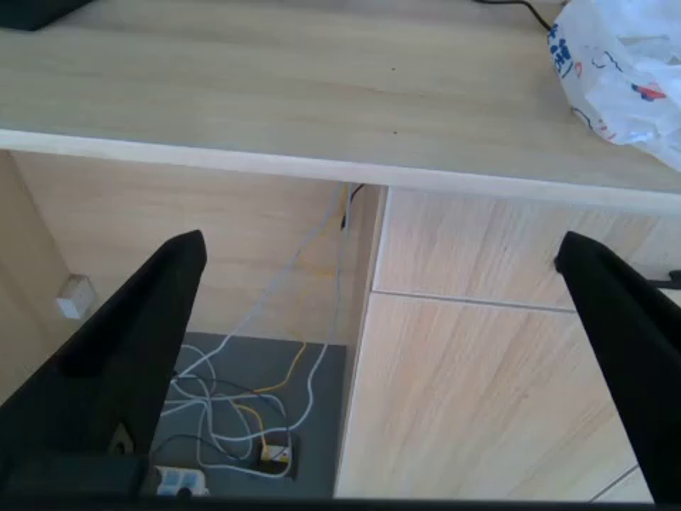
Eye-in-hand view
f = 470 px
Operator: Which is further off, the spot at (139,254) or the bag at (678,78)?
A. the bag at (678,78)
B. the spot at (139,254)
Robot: B.
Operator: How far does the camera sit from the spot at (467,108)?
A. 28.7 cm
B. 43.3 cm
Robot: B.
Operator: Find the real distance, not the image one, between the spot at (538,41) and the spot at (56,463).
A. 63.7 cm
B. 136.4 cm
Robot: A.
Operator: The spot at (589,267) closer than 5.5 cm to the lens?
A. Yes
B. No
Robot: B.
